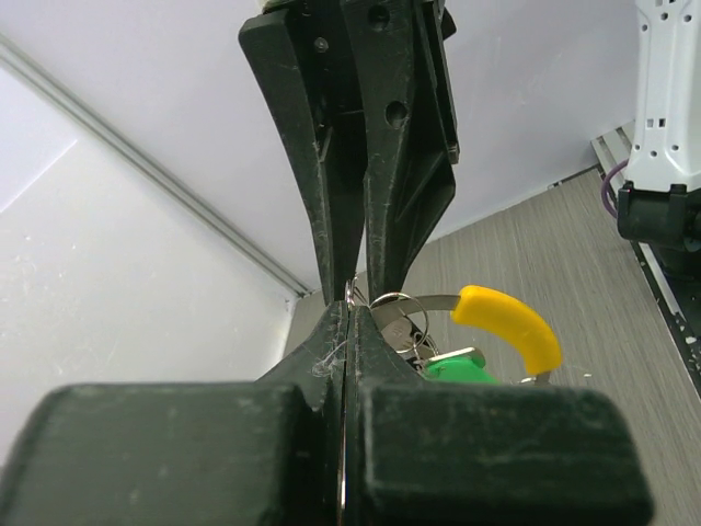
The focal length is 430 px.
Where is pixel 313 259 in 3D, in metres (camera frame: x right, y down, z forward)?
(-0.089, -0.014, 1.033)

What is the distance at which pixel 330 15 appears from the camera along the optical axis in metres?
0.158

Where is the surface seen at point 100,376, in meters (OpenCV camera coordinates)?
(-0.402, 0.178, 0.680)

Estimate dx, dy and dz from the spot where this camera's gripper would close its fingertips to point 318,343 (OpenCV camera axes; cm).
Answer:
(-0.6, 0.2, -4.5)

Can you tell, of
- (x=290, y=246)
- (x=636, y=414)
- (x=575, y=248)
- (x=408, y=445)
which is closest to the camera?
(x=408, y=445)

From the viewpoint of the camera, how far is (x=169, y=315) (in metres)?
0.811

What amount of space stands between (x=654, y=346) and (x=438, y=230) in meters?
0.460

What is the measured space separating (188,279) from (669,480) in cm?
80.8

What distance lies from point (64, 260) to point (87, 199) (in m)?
0.126

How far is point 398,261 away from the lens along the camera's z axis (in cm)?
17.2

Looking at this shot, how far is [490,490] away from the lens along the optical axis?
2.9 centimetres

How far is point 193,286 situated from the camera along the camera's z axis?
0.876m

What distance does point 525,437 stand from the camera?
31 millimetres

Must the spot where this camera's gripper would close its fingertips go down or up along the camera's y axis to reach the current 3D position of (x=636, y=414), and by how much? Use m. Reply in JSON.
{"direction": "down", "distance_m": 0.144}

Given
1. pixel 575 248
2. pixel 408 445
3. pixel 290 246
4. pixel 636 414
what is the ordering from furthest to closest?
1. pixel 290 246
2. pixel 575 248
3. pixel 636 414
4. pixel 408 445

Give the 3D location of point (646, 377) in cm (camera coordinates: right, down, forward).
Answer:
(32.9, 12.5, 47.1)

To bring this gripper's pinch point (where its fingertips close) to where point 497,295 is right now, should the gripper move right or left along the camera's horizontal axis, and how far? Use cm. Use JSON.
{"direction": "right", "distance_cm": 5.7}

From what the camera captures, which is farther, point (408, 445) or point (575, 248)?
point (575, 248)

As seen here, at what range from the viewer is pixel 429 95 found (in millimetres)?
164

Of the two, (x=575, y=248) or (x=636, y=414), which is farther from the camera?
(x=575, y=248)

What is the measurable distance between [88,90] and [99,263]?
0.324 m

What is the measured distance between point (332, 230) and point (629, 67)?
2.295ft

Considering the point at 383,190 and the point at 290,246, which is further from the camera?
the point at 290,246

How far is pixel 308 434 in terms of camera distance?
1.79 inches

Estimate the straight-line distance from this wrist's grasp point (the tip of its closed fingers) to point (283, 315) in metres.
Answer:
0.921

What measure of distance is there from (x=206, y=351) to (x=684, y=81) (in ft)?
2.683

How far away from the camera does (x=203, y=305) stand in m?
0.880
